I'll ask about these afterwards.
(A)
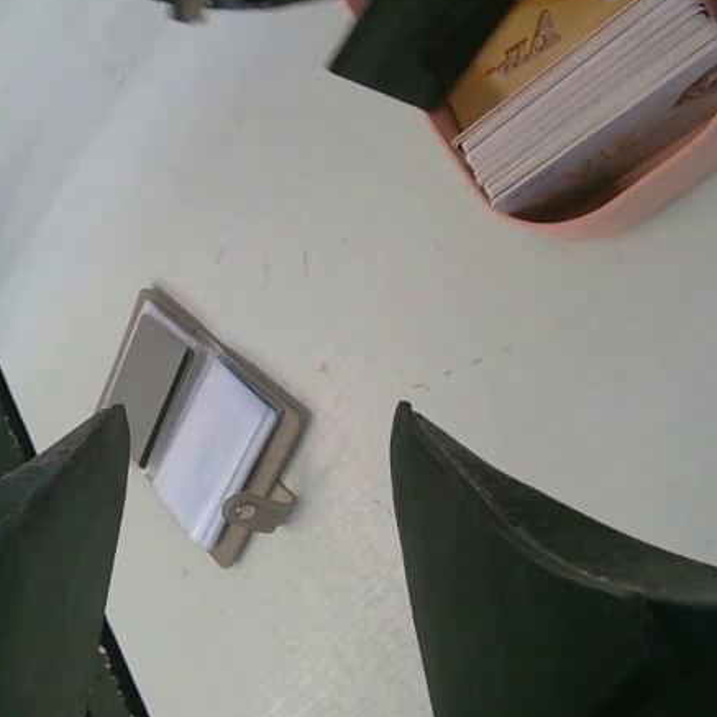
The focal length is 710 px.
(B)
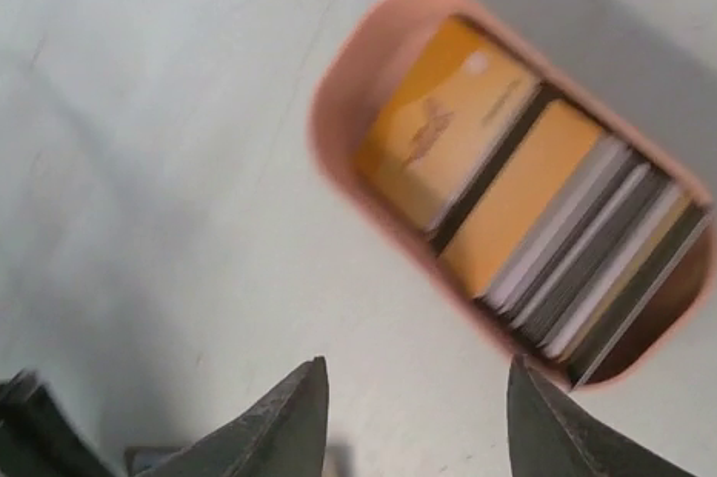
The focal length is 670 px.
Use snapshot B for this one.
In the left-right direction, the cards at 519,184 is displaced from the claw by 43 millimeters right.
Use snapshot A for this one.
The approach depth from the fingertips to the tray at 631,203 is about 112 millimeters.
